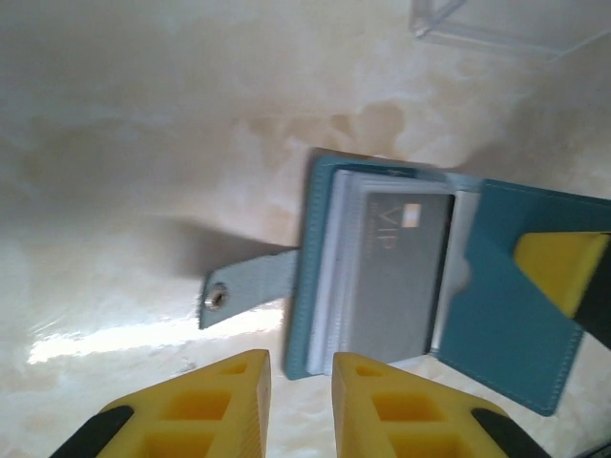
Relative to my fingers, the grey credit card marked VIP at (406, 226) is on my right.
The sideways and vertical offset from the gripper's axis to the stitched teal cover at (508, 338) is 10 centimeters right and 5 centimeters down.
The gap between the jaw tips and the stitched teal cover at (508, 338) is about 14 centimeters.
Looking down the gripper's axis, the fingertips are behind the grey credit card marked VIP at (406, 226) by 9 centimeters.
